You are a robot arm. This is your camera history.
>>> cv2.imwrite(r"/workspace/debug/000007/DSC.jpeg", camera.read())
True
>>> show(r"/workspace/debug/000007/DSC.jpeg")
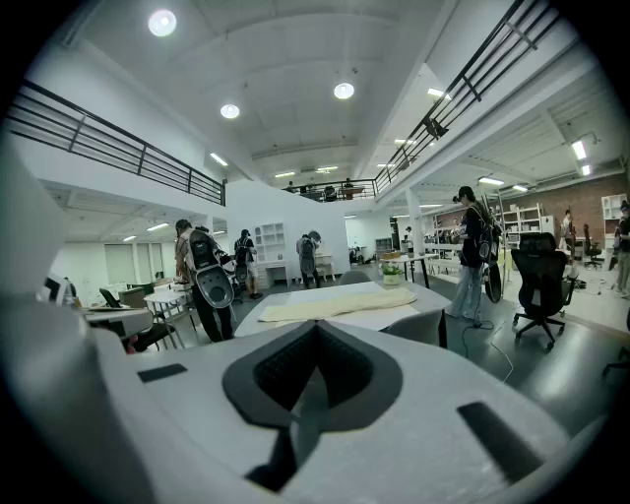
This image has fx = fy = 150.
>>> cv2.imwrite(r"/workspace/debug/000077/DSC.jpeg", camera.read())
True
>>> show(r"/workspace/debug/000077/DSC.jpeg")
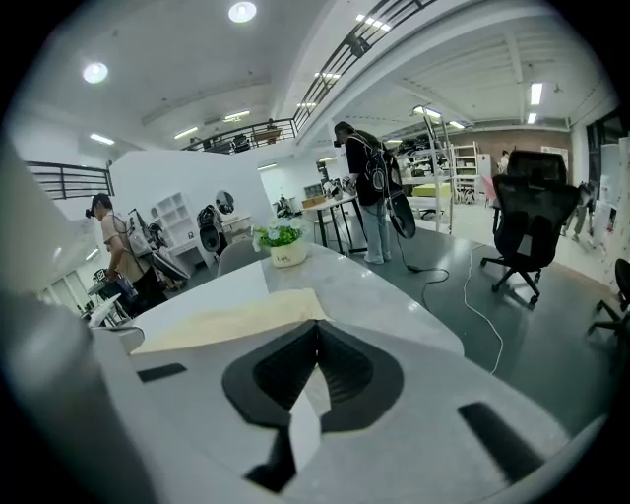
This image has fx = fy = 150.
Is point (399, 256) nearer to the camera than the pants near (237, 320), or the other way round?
the pants near (237, 320)
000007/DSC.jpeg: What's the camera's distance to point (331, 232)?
approx. 15.5 feet
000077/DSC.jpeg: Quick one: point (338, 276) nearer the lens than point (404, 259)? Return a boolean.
true
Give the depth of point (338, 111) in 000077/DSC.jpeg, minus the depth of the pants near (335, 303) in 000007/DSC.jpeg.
5.2 feet
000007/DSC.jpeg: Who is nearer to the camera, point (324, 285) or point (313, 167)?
point (324, 285)
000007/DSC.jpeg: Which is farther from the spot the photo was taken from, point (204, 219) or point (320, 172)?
point (320, 172)
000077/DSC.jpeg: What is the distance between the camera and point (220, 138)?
approx. 13.4 feet
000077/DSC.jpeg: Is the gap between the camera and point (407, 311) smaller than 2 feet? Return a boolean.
true
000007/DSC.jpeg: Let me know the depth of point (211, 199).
approx. 14.2 feet
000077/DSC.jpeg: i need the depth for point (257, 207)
approx. 12.0 feet
